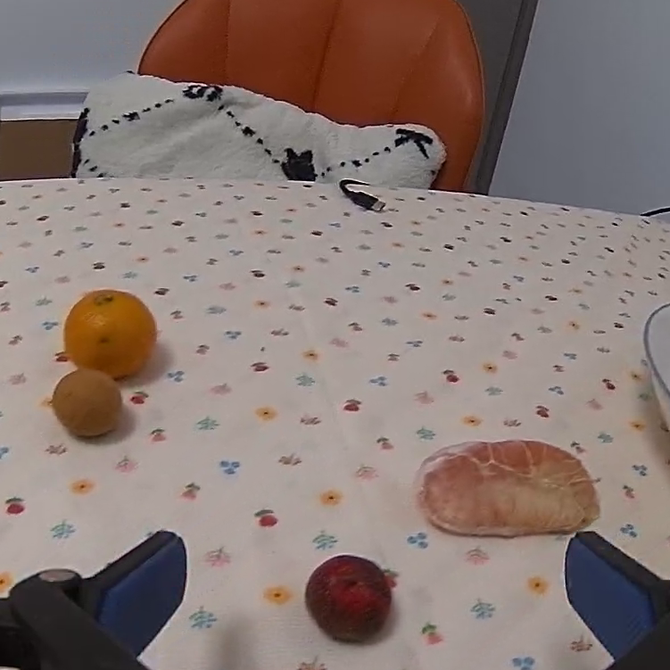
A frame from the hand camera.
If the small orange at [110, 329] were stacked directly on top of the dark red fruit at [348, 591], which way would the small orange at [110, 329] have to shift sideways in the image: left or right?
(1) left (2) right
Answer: (2)
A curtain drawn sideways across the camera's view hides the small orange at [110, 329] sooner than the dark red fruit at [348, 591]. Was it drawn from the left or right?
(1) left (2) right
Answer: (1)
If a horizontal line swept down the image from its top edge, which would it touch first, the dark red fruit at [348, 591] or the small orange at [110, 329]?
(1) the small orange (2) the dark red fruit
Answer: (1)
